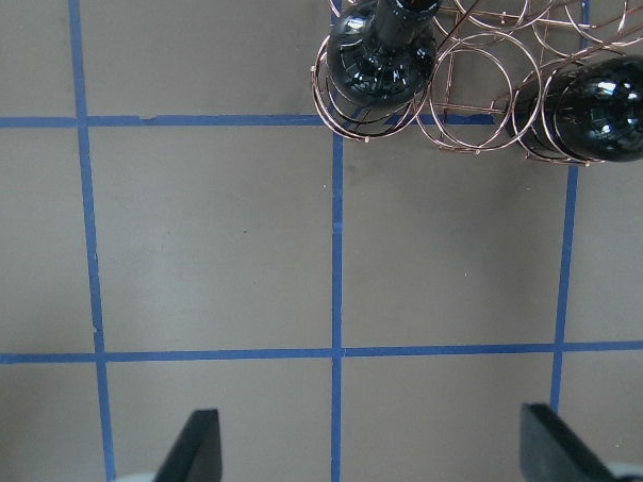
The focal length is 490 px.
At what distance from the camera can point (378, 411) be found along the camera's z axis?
1.751ft

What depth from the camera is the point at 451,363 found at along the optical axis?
1.721 feet

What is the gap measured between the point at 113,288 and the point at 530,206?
1.415 feet

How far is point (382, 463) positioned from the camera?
1.789ft

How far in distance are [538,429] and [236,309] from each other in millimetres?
406

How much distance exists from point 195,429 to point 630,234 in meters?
0.52

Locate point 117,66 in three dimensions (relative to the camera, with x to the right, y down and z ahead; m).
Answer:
(-0.192, -0.165, 0.465)

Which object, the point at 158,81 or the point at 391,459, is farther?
the point at 391,459

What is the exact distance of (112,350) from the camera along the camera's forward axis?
51.6 cm

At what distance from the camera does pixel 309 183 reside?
0.49 m

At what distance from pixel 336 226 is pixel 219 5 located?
0.23 meters

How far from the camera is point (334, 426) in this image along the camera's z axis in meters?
0.54

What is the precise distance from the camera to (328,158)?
483mm

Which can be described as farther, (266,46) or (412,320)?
(412,320)

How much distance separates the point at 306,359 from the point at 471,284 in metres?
0.19

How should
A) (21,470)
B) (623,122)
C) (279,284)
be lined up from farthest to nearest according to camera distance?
(21,470), (279,284), (623,122)

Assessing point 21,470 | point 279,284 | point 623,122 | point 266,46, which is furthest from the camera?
point 21,470

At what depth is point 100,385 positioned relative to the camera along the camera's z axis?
1.716 feet

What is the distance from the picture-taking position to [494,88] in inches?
18.63

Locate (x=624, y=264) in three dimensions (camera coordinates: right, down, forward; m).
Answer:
(0.318, 0.025, 0.507)

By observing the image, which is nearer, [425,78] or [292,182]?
[425,78]

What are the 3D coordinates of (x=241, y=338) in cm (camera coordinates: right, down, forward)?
(-8.3, 10.2, 51.6)

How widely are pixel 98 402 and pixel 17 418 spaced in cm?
8.8
